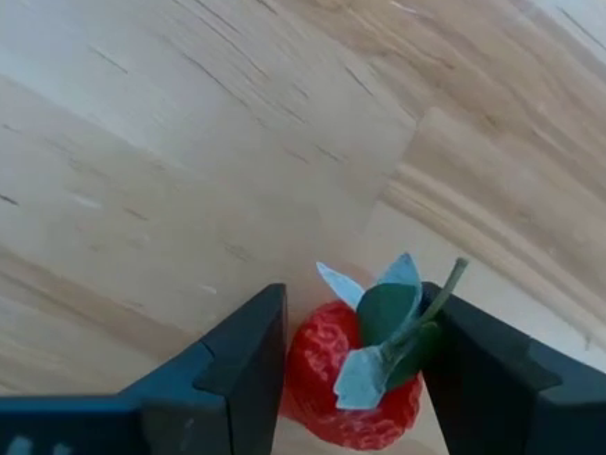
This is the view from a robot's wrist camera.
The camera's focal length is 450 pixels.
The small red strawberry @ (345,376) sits 0.094 m from the camera.
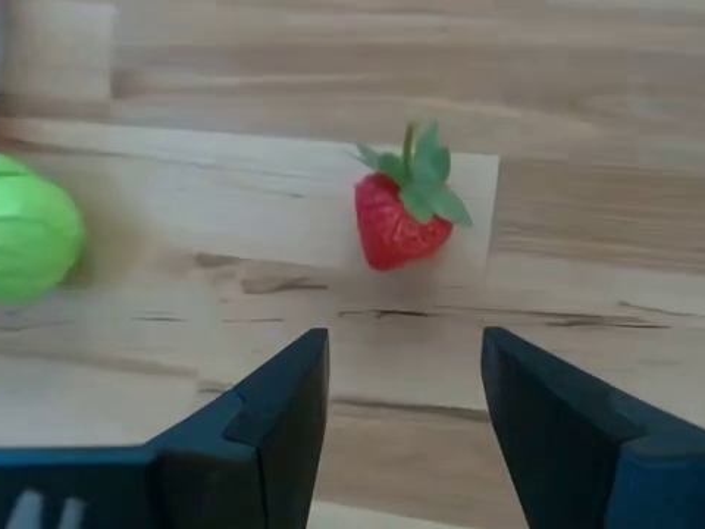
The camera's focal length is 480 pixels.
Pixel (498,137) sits 0.165 m from the camera.
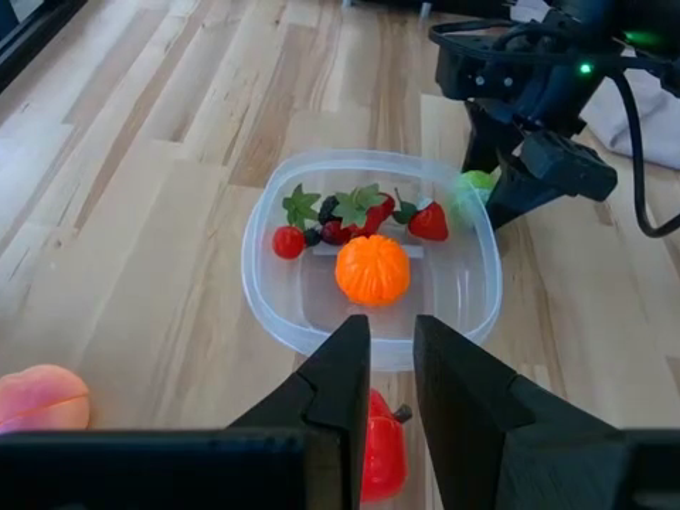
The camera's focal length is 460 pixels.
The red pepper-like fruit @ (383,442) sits 0.241 m from the camera.
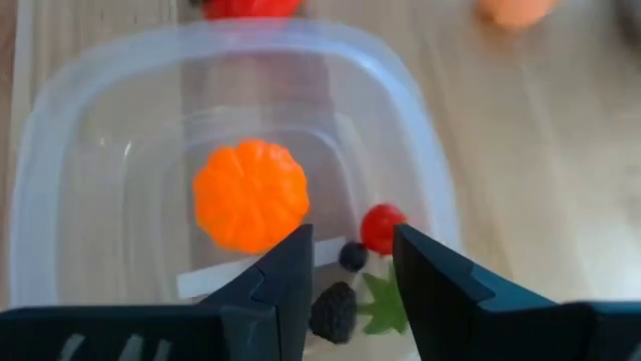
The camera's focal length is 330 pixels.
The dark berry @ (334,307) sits 0.158 m from the camera.
